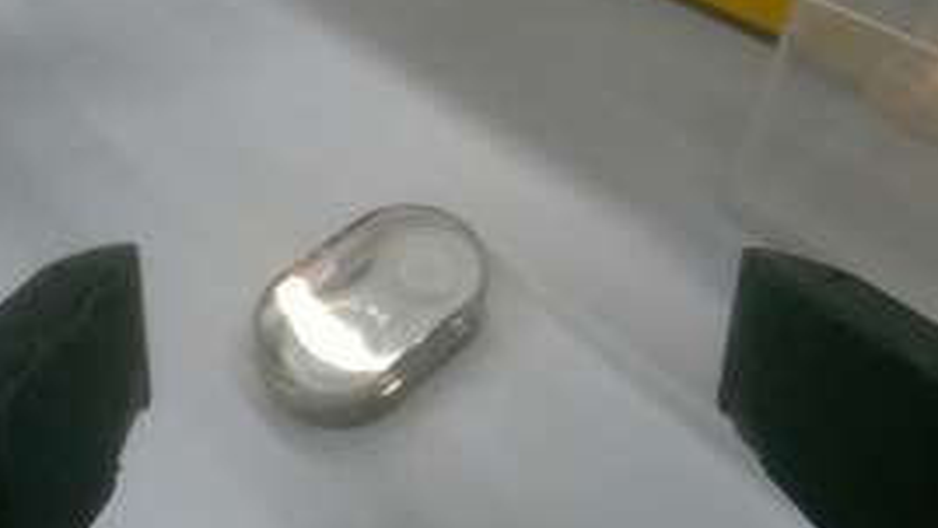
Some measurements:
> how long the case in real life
0.063 meters.
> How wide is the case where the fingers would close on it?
0.042 meters.
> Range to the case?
0.182 meters.
